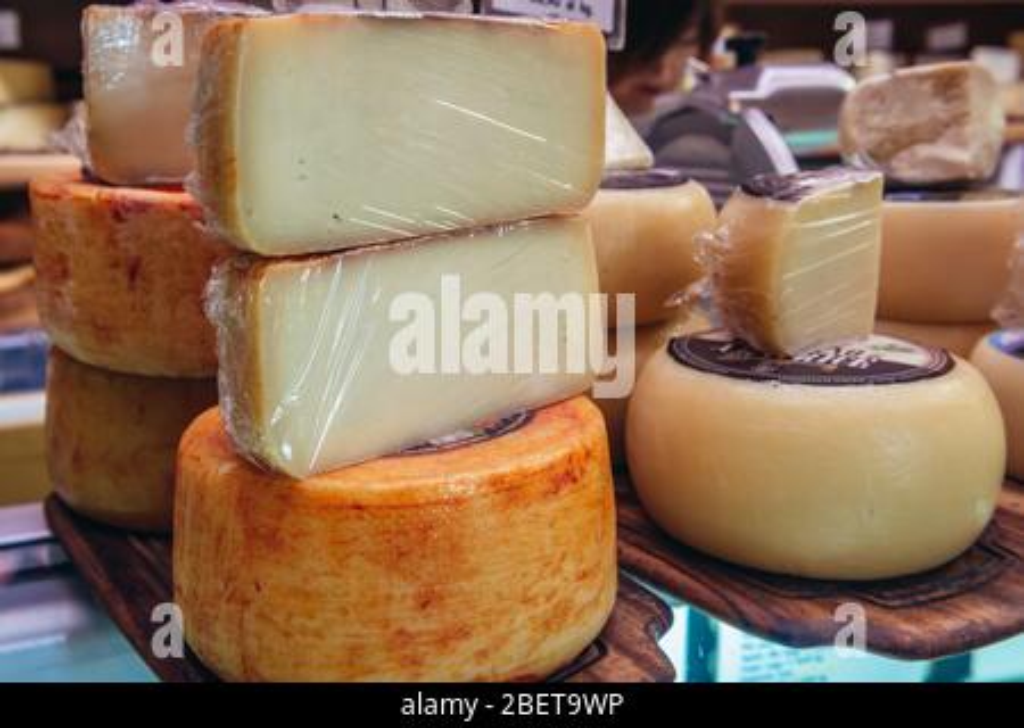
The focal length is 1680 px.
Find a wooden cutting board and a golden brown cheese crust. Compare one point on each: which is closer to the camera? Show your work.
Wooden cutting board: pixel (151, 583), depth ≈ 88.5 cm
Golden brown cheese crust: pixel (401, 558), depth ≈ 74.5 cm
Compare the depths: 74.5 < 88.5
Closer: golden brown cheese crust
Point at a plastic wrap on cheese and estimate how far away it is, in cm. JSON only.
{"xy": [394, 128], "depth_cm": 75.1}
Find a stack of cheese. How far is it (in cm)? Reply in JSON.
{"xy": [374, 360], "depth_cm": 76.9}
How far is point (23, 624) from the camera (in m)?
0.850
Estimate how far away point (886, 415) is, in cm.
86.7
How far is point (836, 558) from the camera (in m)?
0.879
